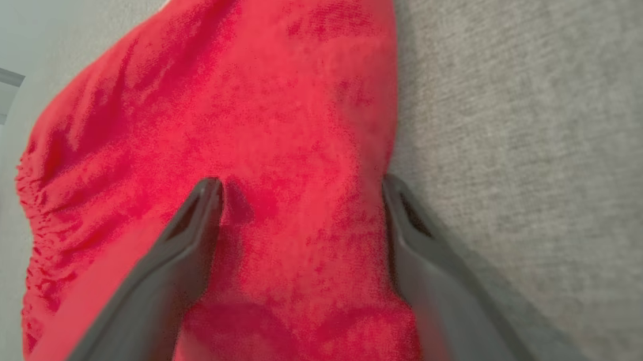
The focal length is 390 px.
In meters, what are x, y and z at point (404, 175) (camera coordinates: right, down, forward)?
(0.019, -0.001, 0.094)

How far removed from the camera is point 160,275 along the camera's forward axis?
0.074 metres

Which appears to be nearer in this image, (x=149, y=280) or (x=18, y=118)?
(x=149, y=280)

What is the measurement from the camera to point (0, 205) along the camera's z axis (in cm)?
35.1

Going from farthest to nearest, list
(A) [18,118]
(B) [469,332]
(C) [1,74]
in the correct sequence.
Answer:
1. (C) [1,74]
2. (A) [18,118]
3. (B) [469,332]

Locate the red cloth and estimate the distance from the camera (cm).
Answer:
(222,87), 12.1 cm

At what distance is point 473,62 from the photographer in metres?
0.086

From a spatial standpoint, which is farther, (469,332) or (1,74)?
(1,74)

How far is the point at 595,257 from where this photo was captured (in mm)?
70

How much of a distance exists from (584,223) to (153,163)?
0.410 feet

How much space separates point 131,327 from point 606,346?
79 mm

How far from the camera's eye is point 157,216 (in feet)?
0.430

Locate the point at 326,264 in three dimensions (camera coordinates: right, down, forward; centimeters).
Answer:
(0.1, 1.9, 8.9)

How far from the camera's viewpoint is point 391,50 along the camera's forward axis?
0.097m

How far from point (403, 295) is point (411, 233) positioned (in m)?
0.013

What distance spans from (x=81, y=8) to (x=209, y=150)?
274 mm

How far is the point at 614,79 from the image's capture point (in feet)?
0.233

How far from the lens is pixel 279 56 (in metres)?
0.106
